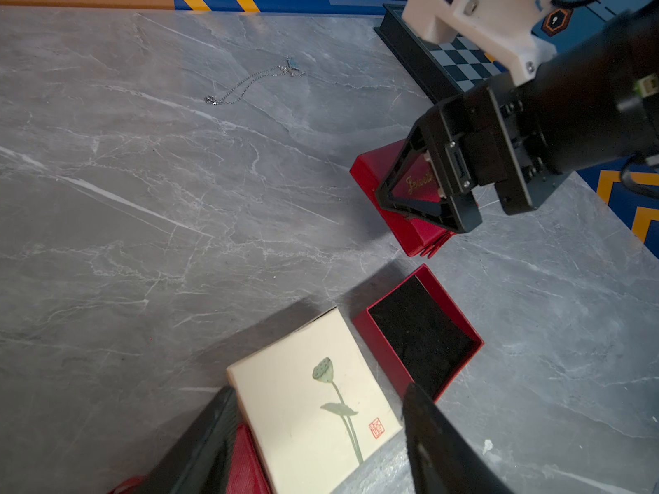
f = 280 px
**fingertips to the cream booklet, forward component along the approach axis only (millimeters)?**
about 48 millimeters

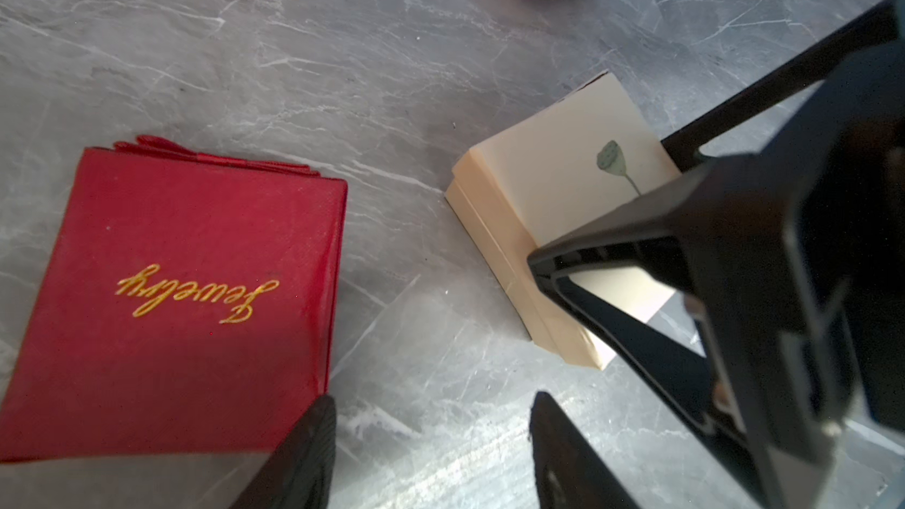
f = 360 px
**fingertips to the red jewelry box at (178,342), forward component along the approach axis only (millimeters)?**
about 20 millimeters

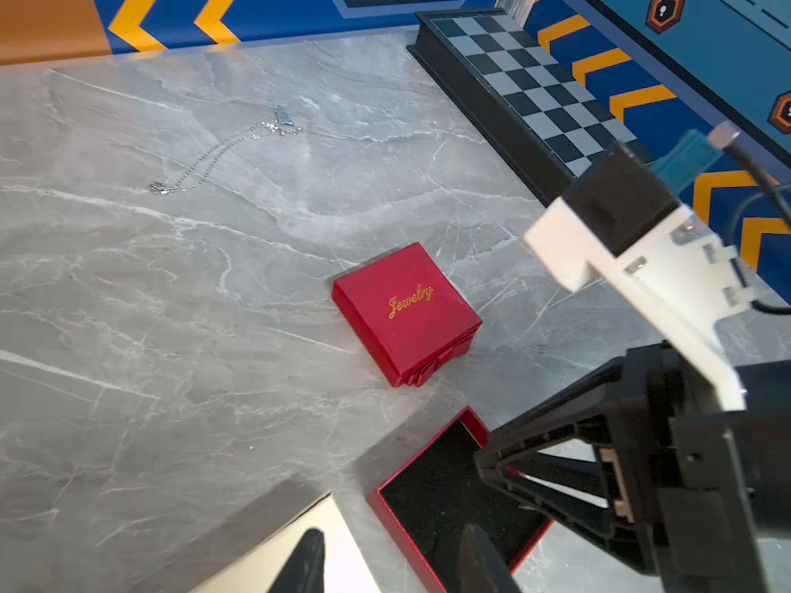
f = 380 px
**fingertips to the small red box at (412,320), forward component along the approach axis only (millimeters)?**
about 195 millimeters

